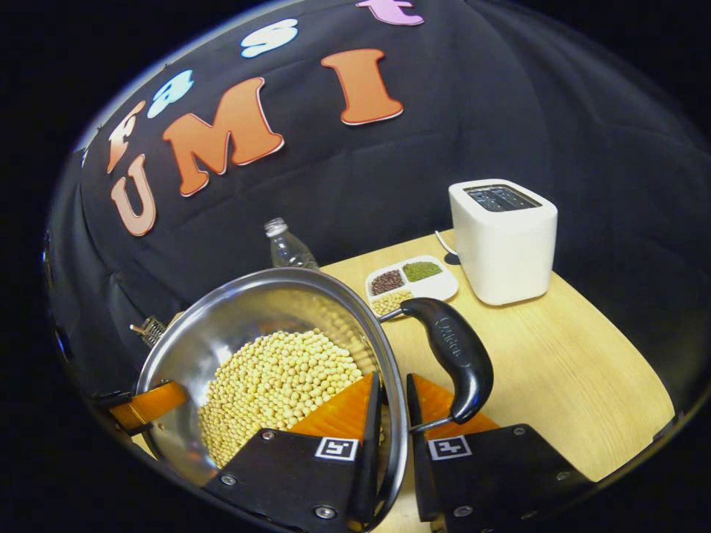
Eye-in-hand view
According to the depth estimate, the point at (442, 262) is 45.3 cm from the camera.
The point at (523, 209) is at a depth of 23.8 cm.
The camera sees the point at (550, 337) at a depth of 21.8 cm.
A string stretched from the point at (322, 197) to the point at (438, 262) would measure 34.9 cm.
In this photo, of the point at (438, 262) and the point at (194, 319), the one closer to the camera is the point at (194, 319).
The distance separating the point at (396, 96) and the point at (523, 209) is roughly 46.2 cm.
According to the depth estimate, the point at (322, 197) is 58.9 cm from the camera.
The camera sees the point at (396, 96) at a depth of 43.7 cm.
